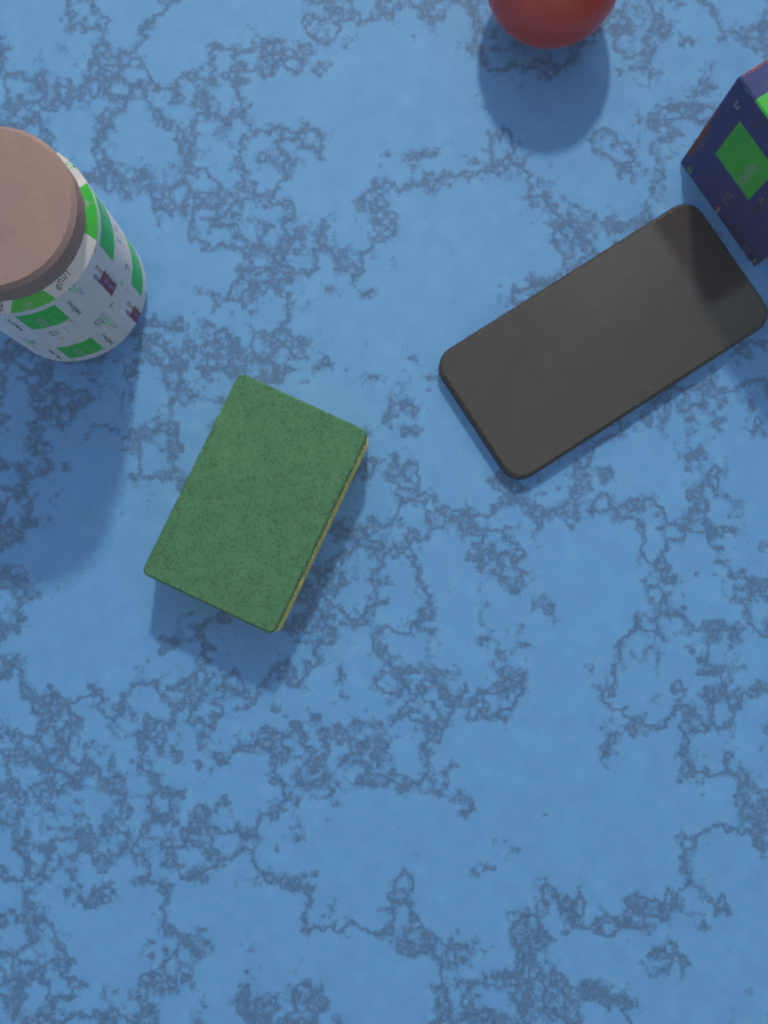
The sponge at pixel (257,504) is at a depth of 17.6 inches.
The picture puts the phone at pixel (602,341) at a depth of 18.7 inches.
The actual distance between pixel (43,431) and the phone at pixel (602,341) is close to 11.5 inches.
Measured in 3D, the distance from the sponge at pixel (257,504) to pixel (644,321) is 8.6 inches.
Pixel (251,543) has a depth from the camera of 17.6 inches.
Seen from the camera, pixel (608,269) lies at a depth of 18.8 inches.
